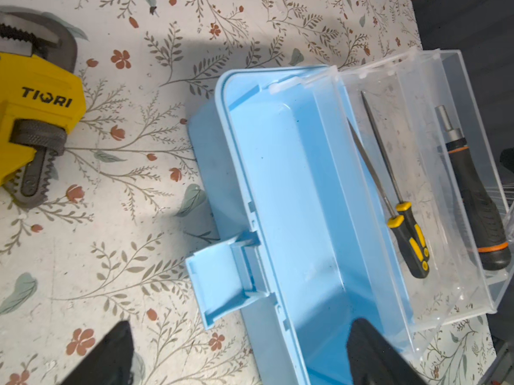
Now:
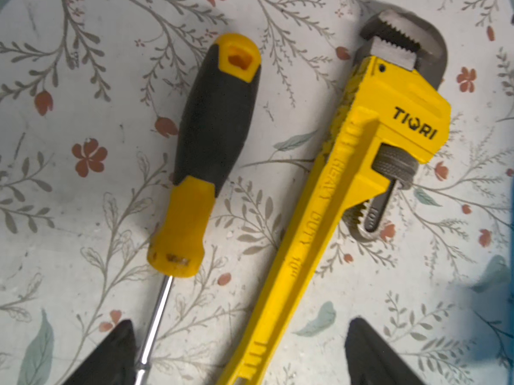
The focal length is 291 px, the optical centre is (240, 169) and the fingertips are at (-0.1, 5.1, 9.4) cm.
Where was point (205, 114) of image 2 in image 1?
out of view
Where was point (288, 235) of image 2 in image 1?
out of view
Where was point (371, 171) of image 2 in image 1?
[12, 145]
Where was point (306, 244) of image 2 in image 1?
out of view
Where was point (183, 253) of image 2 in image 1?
out of view
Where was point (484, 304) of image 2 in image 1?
[191, 223]
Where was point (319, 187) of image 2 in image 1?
out of view
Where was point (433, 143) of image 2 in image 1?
[71, 109]
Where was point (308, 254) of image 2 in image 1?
out of view
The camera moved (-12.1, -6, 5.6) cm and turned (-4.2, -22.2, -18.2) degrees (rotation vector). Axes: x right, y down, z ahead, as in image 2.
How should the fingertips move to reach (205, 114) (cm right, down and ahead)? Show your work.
In image 1: out of view, so can't triangulate
Depth ≈ 12.8 cm
Right of the camera = (x - centre x) × depth / focal length = (205 - 240) × 12.8 / 291 = -1.5 cm
Down from the camera = (y - centre y) × depth / focal length = (114 - 169) × 12.8 / 291 = -2.4 cm
Offset = (right, down, depth) - fingertips = (-1.5, -2.4, 12.8) - (-0.1, 5.1, 9.4) = (-1.4, -7.5, 3.4) cm
Between the fingers? no
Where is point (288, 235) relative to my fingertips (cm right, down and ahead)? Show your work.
In image 1: out of view, so can't triangulate
Depth ≈ 15.8 cm
Right of the camera ≈ 2.6 cm
Down from the camera ≈ 3.3 cm
Offset = (right, down, depth) - fingertips = (2.6, 3.3, 15.8) - (-0.1, 5.1, 9.4) = (2.7, -1.8, 6.4) cm
Between the fingers? no
